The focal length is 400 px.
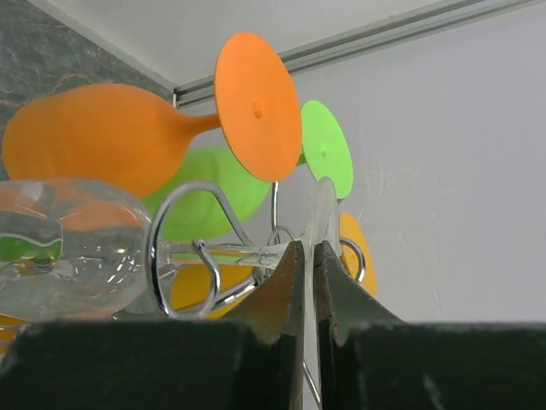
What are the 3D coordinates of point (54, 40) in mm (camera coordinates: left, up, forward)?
(263, 201, 509)

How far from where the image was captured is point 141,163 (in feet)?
0.805

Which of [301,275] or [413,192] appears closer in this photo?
[301,275]

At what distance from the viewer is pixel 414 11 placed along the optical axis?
545 millimetres

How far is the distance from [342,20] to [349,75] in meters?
0.078

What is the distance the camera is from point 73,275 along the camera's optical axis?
174mm

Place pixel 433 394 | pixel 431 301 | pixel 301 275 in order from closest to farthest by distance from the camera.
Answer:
1. pixel 433 394
2. pixel 301 275
3. pixel 431 301

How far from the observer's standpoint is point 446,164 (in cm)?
51.2

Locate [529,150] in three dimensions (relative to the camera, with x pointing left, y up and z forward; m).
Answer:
(-0.322, 0.068, 0.465)

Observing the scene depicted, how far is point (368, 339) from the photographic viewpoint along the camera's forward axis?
0.108ft

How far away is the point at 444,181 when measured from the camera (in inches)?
20.04

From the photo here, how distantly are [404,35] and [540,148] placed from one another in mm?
247

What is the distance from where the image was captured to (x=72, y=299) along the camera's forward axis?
0.575 feet

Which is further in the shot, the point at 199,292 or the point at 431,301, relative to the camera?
the point at 431,301

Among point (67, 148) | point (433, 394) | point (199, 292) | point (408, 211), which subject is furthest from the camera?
point (408, 211)

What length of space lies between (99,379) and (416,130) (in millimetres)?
562

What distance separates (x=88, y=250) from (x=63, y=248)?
0.033 ft

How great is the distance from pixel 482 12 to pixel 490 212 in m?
0.276

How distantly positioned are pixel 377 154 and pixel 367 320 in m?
0.510

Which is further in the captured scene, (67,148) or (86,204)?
(67,148)

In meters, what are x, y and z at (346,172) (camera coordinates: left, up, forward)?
(-0.059, 0.026, 0.311)

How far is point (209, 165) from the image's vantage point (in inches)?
12.77

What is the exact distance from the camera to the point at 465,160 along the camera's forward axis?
501 mm
